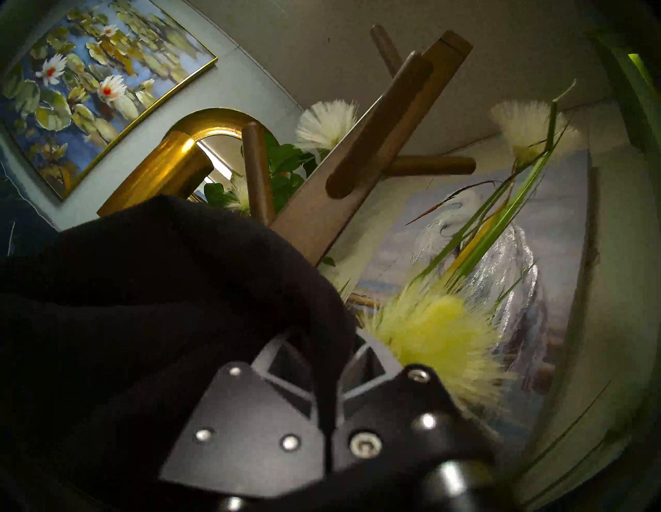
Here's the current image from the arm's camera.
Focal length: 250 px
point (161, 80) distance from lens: 122.5 centimeters
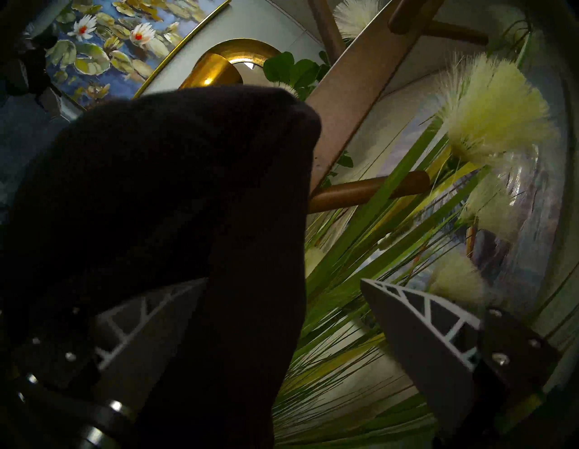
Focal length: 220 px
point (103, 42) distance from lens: 104.7 centimeters
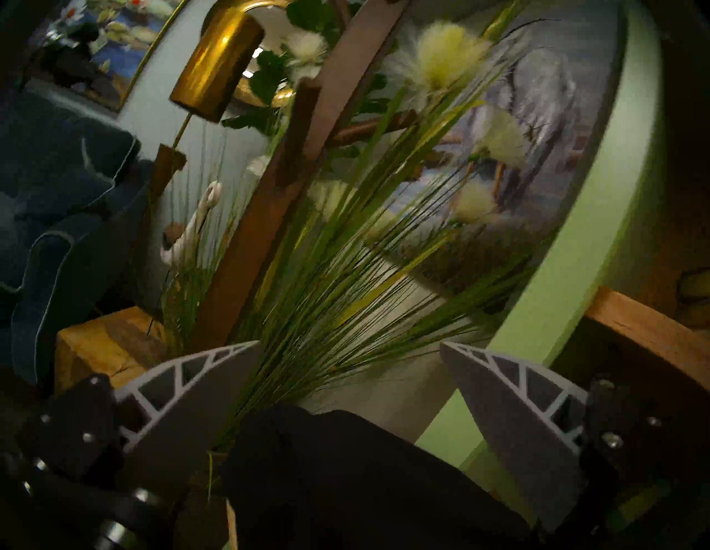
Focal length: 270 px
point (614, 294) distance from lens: 18.0 centimeters
